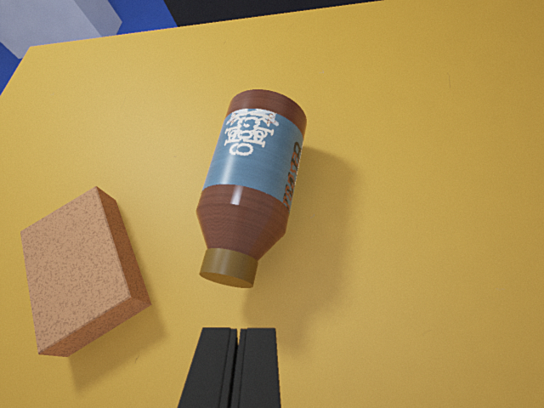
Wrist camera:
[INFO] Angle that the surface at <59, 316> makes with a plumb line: 90°
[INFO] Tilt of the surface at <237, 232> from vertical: 52°
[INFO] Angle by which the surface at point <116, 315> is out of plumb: 0°
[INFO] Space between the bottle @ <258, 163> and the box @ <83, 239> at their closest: 4.5 cm
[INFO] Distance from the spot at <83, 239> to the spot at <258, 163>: 13.0 cm
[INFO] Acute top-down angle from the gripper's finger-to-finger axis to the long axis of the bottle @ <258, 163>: 79°
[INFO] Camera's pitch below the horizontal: 60°
